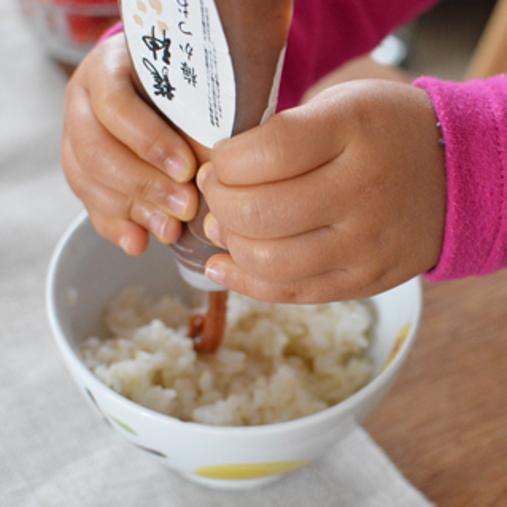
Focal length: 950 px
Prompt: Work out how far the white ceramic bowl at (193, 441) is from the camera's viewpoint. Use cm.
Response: The range from the camera to the white ceramic bowl at (193, 441) is 27.7 cm.

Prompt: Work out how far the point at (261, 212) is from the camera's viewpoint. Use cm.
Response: The range from the camera to the point at (261, 212) is 25.9 cm.

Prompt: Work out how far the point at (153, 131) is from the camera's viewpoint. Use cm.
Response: The range from the camera to the point at (153, 131) is 27.9 cm.

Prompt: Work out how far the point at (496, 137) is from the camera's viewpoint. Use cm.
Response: The range from the camera to the point at (496, 137) is 28.0 cm.

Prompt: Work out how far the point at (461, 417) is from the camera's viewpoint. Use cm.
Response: The range from the camera to the point at (461, 417) is 34.3 cm.

